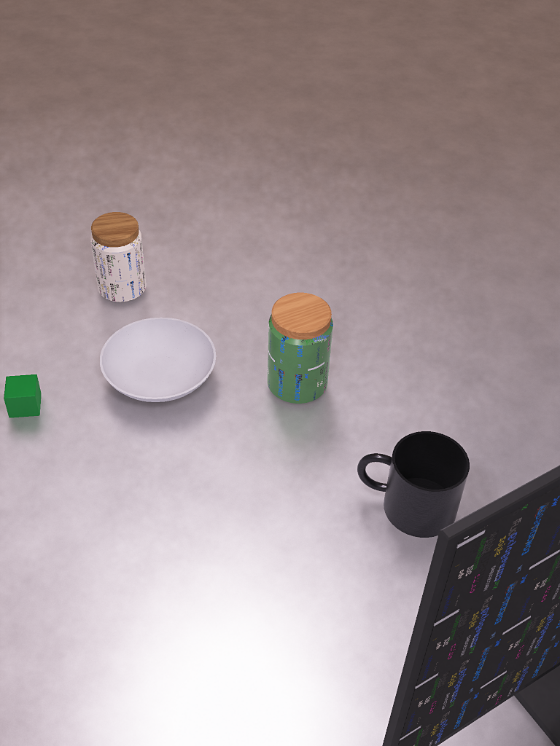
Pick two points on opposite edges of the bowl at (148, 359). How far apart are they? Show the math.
Physical span ≈ 14.9 cm
Edges: (100, 359), (215, 359)
Span in pixels = 215 - 100 = 115 px
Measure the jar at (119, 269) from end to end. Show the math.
Physical span ≈ 12.6 cm
Edges: (112, 212), (123, 301)
Span in pixels = √((123 - 112)² + (301 - 212)²) = 90 px
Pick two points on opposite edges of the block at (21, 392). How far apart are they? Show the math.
Physical span ≈ 5.1 cm
Edges: (21, 375), (23, 415)
Span in pixels = √((23 - 21)² + (415 - 375)²) = 40 px
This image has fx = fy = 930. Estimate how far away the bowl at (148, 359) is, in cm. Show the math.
Depth = focal length · physical span / span in pixels = 930 · 14.9 / 115 = 120.5 cm
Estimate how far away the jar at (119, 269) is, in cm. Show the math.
Depth = focal length · physical span / span in pixels = 930 · 12.6 / 90 = 130.2 cm
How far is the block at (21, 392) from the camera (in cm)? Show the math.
Depth = focal length · physical span / span in pixels = 930 · 5.1 / 40 = 118.6 cm
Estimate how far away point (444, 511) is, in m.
1.025
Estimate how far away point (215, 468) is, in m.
1.117
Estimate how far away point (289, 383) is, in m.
1.163
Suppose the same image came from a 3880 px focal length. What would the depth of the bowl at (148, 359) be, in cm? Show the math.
Depth = focal length · physical span / span in pixels = 3880 · 14.9 / 115 = 502.7 cm
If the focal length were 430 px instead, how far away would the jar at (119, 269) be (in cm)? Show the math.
Depth = focal length · physical span / span in pixels = 430 · 12.6 / 90 = 60.2 cm
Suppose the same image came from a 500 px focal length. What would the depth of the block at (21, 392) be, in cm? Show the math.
Depth = focal length · physical span / span in pixels = 500 · 5.1 / 40 = 63.8 cm
